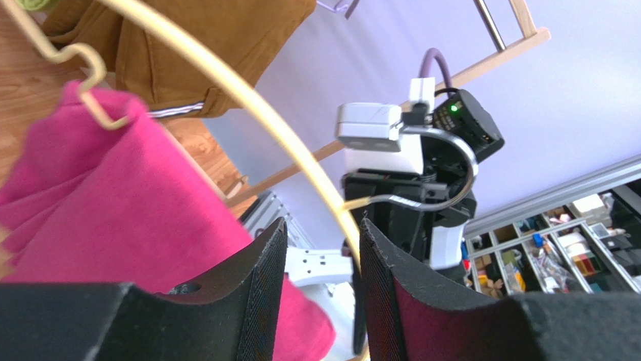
> In this picture, how far from the camera is the spot at <602, 211>?
449.3 cm
> Is the spot at <400, 172> less than 50 cm from the camera?
yep
> Quick one: depth of the spot at <193, 293>?
6.9 cm
